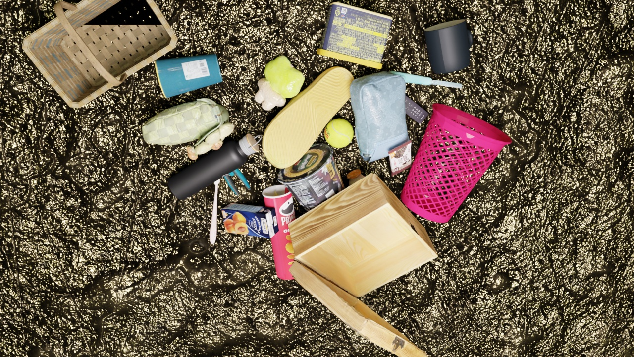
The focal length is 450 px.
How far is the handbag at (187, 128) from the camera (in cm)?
95.1
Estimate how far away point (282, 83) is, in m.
0.947
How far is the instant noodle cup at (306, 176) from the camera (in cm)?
101.7
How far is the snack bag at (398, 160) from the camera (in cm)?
102.9
